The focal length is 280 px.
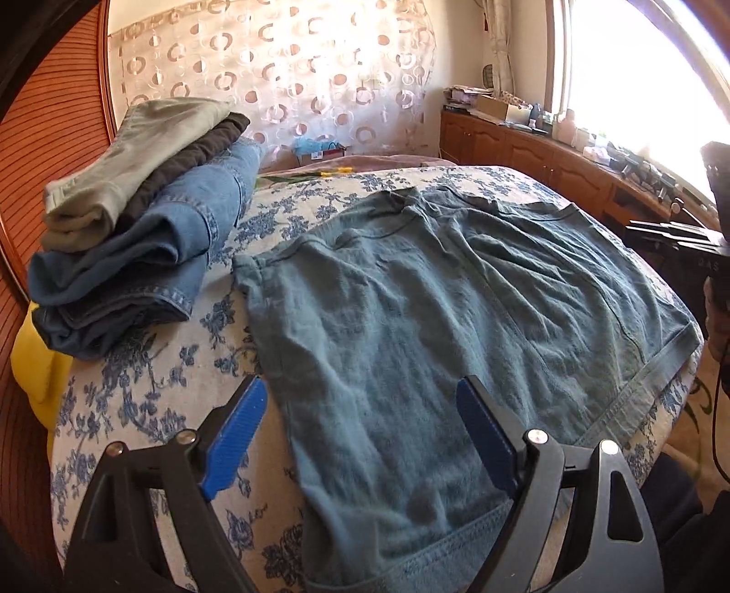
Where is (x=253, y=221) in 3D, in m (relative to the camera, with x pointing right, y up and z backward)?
(-0.124, 0.093, -0.293)

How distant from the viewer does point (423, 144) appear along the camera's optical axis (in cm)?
193.8

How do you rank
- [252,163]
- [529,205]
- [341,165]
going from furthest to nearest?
[341,165]
[529,205]
[252,163]

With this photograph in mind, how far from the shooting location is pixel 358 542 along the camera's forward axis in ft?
0.27

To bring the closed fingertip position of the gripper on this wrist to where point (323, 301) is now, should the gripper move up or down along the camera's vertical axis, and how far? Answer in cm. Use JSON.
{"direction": "up", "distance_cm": 3.6}

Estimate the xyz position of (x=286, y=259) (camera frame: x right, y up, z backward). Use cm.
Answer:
(-6.1, 3.5, -21.7)

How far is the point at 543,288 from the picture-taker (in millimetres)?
189

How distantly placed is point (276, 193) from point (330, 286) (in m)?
0.23

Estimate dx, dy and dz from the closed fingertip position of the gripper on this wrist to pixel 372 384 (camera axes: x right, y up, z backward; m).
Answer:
(0.005, -0.006, -0.006)

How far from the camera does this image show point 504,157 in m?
1.41

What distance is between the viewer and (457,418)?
0.12 metres

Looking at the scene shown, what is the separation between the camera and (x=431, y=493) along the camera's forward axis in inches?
3.84

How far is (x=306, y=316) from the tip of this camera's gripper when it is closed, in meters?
0.06

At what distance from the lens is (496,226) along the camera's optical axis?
254mm

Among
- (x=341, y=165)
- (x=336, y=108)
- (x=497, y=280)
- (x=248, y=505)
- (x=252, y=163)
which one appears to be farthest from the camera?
(x=336, y=108)

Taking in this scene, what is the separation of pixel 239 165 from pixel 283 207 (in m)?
0.10

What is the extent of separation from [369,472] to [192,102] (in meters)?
0.34

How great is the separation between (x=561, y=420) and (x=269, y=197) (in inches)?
15.14

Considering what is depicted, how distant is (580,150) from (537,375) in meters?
1.72

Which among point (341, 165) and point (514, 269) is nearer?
point (514, 269)

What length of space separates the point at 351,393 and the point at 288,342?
1.92 inches

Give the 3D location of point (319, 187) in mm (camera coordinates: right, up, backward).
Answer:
(-59, 158, -358)

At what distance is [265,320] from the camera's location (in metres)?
0.17

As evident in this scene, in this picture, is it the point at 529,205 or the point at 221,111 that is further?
the point at 529,205

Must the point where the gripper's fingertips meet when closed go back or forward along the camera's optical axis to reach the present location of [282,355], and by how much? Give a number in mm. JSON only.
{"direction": "forward", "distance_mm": 21}

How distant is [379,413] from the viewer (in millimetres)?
124

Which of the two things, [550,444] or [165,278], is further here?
[165,278]
